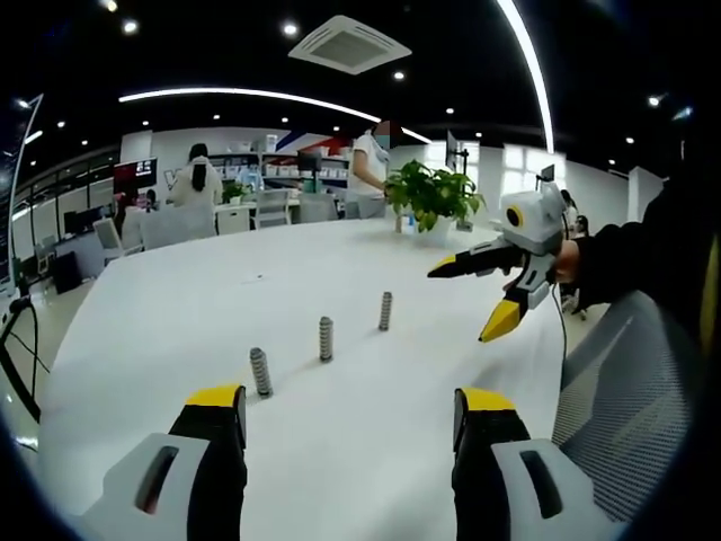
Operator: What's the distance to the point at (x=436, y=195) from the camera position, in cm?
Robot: ~77.6 cm.
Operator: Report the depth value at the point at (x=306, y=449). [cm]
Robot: ~16.0 cm.
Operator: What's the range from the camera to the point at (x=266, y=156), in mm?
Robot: ~4780 mm.
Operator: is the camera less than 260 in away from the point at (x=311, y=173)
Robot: Yes.
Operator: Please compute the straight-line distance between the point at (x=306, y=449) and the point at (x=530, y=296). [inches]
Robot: ~9.7 in.
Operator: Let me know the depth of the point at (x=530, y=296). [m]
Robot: ~0.188 m.
